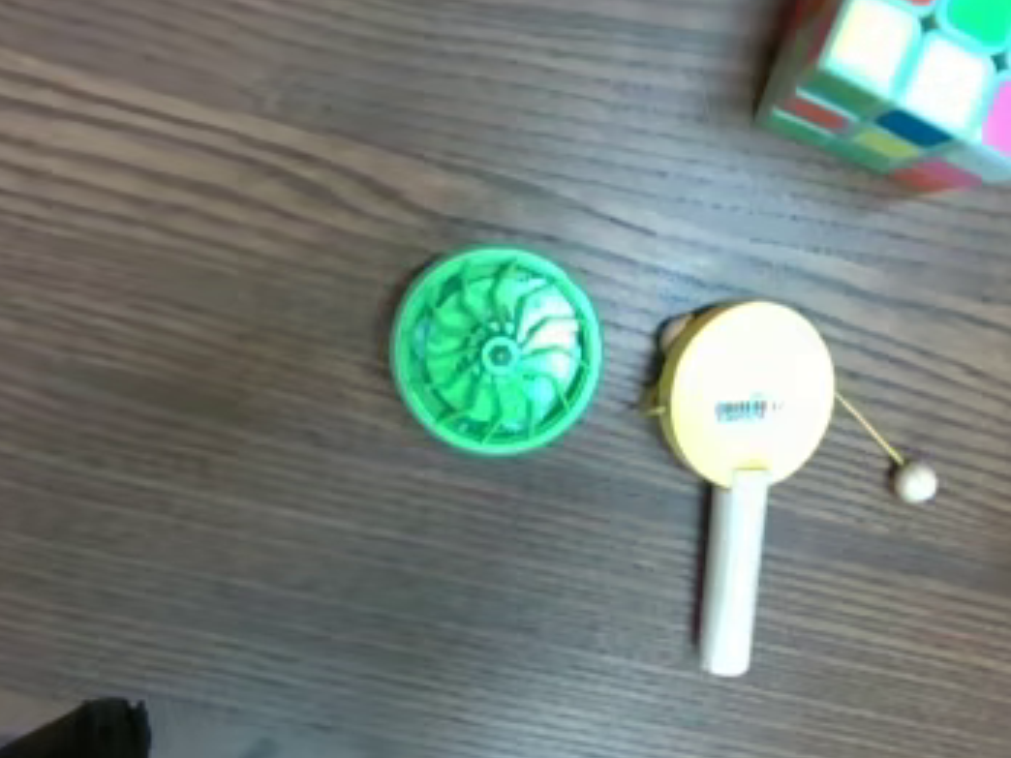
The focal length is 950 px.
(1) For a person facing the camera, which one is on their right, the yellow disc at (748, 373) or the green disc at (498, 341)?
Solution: The green disc.
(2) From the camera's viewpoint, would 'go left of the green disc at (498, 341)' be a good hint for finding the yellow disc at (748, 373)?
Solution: No.
